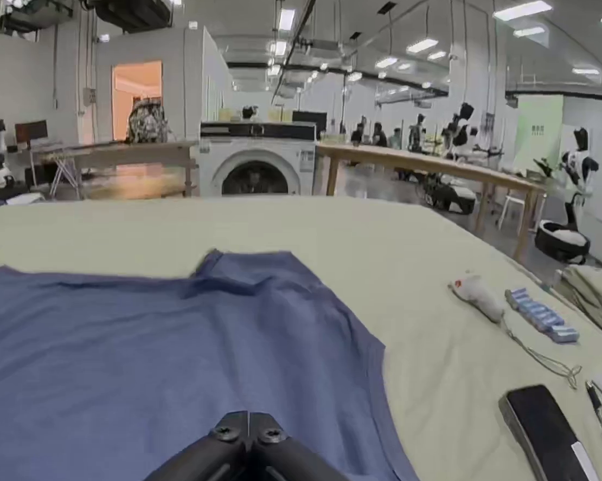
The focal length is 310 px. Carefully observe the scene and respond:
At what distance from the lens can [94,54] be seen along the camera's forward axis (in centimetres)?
478.1

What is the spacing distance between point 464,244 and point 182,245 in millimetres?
722

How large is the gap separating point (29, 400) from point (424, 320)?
511 mm

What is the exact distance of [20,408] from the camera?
0.18 metres

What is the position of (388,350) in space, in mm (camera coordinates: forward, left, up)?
(355, -111, -130)

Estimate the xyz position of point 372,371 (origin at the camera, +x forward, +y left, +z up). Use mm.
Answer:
(304, -80, -136)

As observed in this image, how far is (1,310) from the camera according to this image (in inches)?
12.00

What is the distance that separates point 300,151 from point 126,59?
6.07 meters

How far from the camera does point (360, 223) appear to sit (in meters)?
0.85

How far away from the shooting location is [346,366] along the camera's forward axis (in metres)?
0.31

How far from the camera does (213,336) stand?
347mm

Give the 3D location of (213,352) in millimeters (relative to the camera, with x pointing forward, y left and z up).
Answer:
(319, 96, -126)

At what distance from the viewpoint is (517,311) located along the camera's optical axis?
47.7 centimetres

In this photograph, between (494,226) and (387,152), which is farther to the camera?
(494,226)

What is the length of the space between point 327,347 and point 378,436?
12.2 cm

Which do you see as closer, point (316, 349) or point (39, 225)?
point (316, 349)

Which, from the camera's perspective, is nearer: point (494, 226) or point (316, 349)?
point (316, 349)

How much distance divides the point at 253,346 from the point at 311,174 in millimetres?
1355

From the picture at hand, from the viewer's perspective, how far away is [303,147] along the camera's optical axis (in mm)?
1537

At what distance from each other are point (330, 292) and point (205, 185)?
127.7 cm

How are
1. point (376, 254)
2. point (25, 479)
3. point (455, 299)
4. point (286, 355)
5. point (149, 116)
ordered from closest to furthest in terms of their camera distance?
1. point (25, 479)
2. point (286, 355)
3. point (455, 299)
4. point (376, 254)
5. point (149, 116)

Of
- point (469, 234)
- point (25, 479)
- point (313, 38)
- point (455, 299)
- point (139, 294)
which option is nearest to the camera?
point (25, 479)

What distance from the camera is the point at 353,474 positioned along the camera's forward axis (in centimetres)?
19.8
